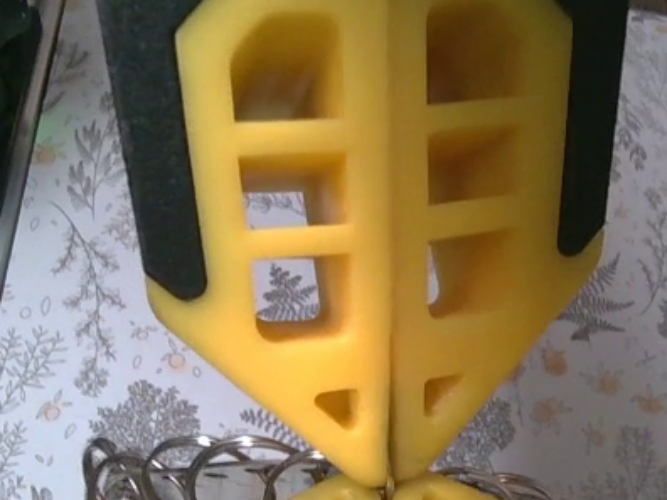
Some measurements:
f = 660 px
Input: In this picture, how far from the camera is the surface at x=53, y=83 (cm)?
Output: 47.1 centimetres
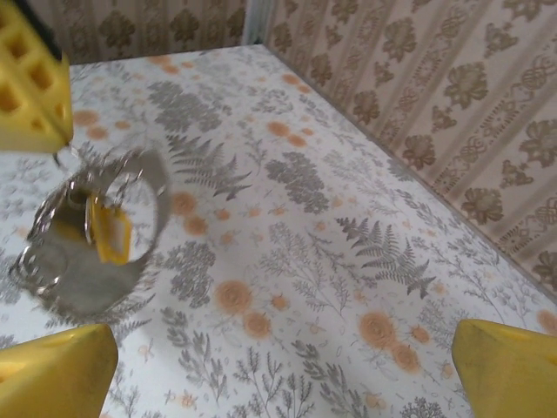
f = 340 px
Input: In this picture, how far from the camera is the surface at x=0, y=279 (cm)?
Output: 33.6 centimetres
